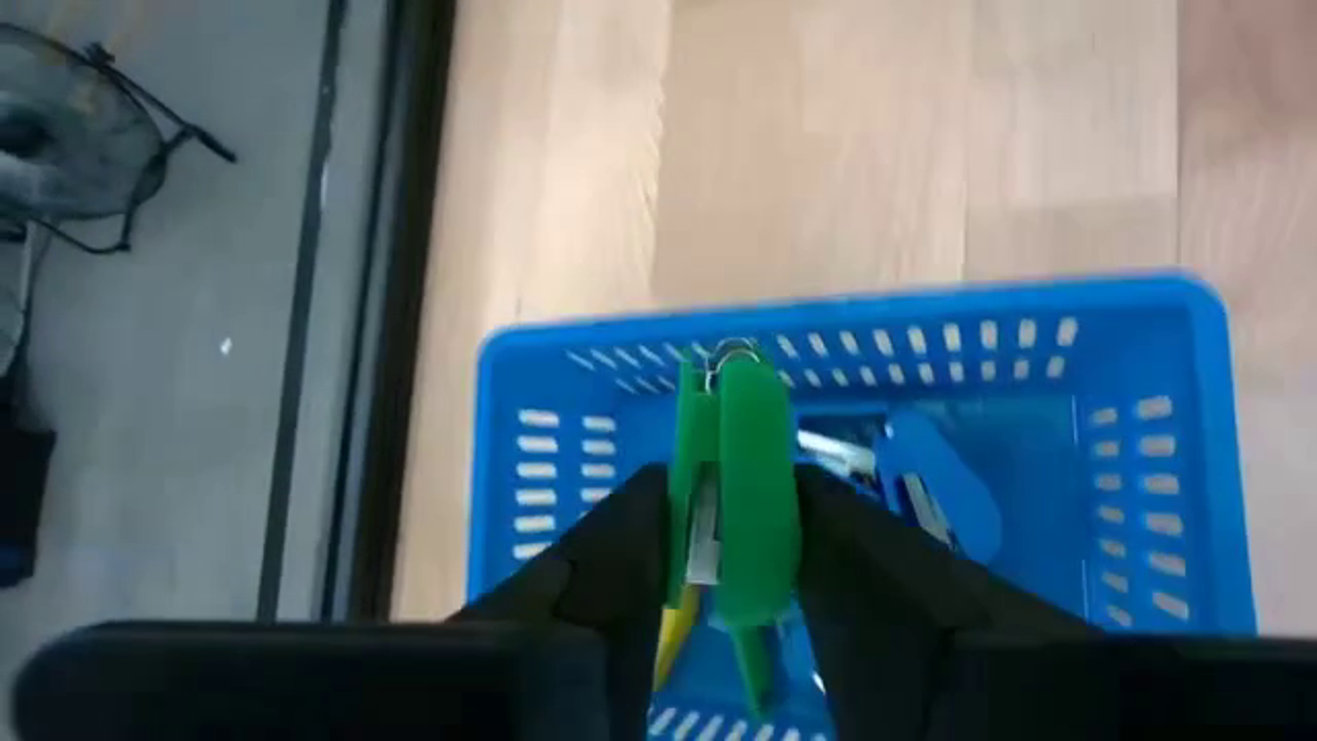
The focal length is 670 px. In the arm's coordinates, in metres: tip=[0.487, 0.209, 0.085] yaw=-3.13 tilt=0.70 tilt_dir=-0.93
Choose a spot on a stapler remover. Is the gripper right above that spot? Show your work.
Stapler remover: pixel (739, 484)
Going straight down, the gripper lands at: (726, 493)
Offset right in the image ≈ 0.008 m
Offset up in the image ≈ 0.000 m
Image right, in the arm's axes = (cos(yaw), sin(yaw)) = (cos(-3.13), sin(-3.13)) = (-1.000, -0.012)
Image up, in the arm's axes = (-sin(yaw), cos(yaw)) = (0.012, -1.000)
Move = offset right × image right + offset up × image up = 0.008 × (-1.000, -0.012) + 0.000 × (0.012, -1.000) = (-0.008, 0.000) m
Target = tip + move = (0.487, 0.209) + (-0.008, 0.000) = (0.479, 0.209) m
Length of the move = √((-0.008)² + 0.000²) = 0.008 m
Lined up (within 0.02 m)? 0.008 < 0.02, so yes
